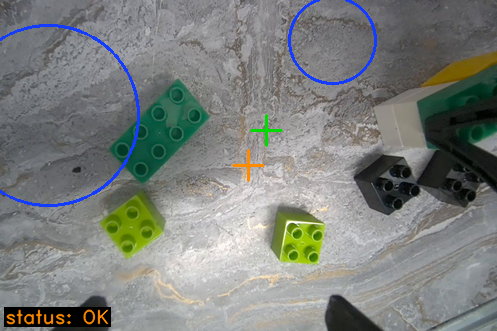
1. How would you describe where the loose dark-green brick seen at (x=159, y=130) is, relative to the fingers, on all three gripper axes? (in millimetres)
39 left, 44 up and 90 forward
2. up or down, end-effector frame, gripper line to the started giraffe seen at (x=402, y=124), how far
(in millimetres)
45 up
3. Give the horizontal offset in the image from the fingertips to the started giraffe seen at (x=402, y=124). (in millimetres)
134 right
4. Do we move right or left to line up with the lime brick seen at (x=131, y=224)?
left
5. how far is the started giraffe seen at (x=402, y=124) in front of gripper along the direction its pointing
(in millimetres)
105
